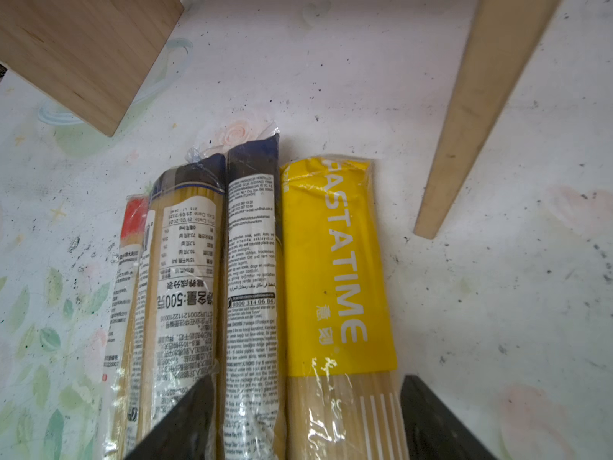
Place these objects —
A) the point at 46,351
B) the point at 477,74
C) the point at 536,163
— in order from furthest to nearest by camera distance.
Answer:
the point at 46,351, the point at 536,163, the point at 477,74

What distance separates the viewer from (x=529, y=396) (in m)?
0.143

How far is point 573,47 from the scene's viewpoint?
0.652 ft

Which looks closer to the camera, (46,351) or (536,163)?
(536,163)

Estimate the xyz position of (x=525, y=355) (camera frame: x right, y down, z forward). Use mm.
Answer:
(131, 70, 150)

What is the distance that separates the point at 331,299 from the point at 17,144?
531 mm

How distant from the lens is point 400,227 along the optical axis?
0.194 metres

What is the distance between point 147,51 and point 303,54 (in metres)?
0.216

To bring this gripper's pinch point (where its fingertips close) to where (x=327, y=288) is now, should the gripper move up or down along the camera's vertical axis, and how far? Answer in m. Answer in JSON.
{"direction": "up", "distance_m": 0.019}

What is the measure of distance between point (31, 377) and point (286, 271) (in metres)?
0.296

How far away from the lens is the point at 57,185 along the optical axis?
33.7 cm

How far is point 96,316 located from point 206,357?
0.177m

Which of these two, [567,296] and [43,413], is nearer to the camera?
[567,296]

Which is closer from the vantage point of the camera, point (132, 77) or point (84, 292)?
point (84, 292)

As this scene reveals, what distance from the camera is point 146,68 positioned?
0.349 m

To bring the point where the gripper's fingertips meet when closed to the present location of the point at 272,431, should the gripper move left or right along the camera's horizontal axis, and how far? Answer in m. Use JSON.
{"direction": "left", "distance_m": 0.019}

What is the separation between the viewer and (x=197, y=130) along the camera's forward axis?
0.291 metres

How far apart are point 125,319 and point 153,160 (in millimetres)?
174

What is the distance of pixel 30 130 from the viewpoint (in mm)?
397

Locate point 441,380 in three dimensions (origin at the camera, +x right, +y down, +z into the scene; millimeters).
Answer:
(85, 89, 157)

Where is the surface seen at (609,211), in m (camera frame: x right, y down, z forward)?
(0.189, -0.011, 0.160)

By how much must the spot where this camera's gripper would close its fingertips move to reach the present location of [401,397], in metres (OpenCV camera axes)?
(0.034, 0.000, -0.003)

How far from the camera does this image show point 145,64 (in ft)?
1.140

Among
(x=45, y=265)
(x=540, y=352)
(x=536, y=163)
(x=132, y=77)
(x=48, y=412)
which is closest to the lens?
(x=540, y=352)

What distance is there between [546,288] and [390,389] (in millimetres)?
114

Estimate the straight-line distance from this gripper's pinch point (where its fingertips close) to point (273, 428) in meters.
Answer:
0.075

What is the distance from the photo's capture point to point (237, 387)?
0.487 ft
